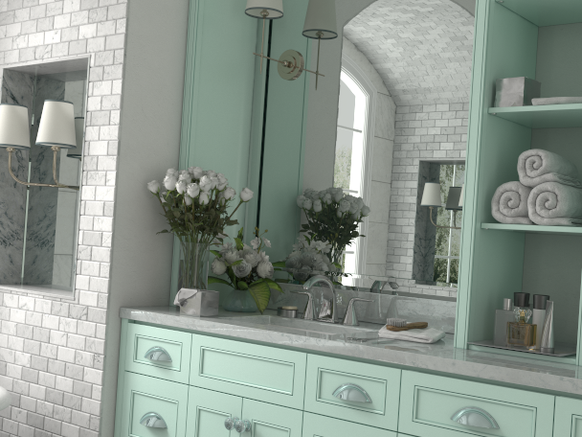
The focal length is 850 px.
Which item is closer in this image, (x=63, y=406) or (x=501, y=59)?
(x=501, y=59)

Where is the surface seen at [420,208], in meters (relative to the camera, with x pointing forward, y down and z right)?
(3.65, -0.04, 0.56)

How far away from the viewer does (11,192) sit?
4.37 metres

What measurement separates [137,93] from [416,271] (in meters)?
1.46

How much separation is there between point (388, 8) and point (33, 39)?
173 cm

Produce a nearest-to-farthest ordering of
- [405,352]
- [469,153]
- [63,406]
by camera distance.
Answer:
[405,352] → [469,153] → [63,406]

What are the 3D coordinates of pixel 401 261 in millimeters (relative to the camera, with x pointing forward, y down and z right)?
(3694, 186, 483)

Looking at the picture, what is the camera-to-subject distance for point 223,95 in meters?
4.13

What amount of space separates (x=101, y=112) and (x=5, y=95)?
2.67ft

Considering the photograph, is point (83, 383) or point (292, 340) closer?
point (292, 340)

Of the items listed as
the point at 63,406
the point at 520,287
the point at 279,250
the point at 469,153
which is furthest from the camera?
the point at 279,250

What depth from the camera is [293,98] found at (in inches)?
163

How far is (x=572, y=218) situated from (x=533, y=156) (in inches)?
10.0

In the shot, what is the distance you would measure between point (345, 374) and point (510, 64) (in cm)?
131

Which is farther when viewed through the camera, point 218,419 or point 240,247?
point 240,247

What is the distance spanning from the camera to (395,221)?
3725 mm

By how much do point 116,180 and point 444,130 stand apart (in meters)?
1.43

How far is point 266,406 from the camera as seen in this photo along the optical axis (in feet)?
10.5

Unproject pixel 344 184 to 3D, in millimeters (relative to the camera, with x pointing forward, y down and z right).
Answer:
(3915, -157, 246)

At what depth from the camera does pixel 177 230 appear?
367 centimetres

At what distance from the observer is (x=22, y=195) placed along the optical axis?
4.42 metres

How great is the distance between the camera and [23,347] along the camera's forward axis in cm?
408

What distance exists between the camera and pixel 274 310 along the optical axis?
4.07 m
